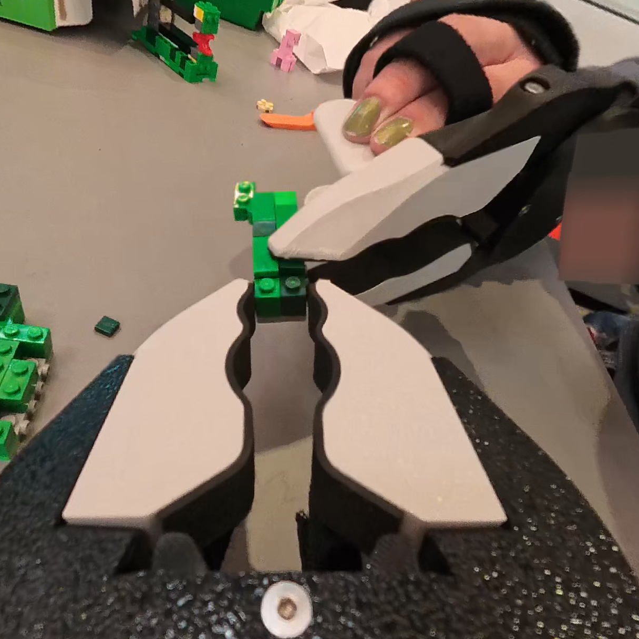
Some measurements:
Estimate how far from the lens the spot at pixel (134,384) is. In mm, please.
~84 mm
How far would I have to move to get from the small figure build at (182,40) to the narrow green Lego strip at (264,215) in a straight line (mm)?
~341 mm
Camera-to-grey table at (51,149) range (mm)?
~252 mm
Depth difference? the small dark green tile at (107,326) vs. the narrow green Lego strip at (264,215). In mm, please.
~34 mm
